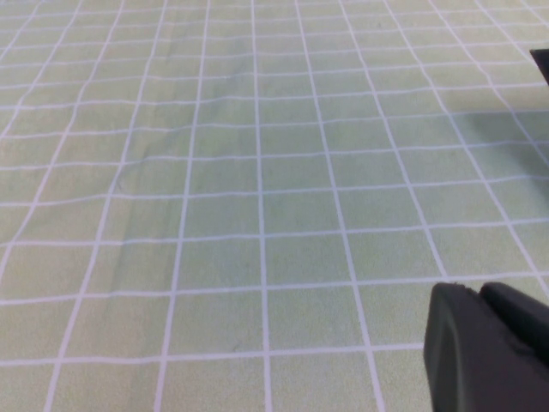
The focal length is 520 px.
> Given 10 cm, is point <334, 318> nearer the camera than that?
nope
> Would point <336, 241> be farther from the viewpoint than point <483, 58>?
nope
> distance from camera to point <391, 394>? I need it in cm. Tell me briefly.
I'd estimate 23 cm.
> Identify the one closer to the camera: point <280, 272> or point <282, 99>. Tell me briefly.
Point <280, 272> is closer.
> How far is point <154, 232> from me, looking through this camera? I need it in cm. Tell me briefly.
It's roughly 32 cm from the lens.
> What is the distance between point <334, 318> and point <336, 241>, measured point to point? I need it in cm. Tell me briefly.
roughly 5 cm
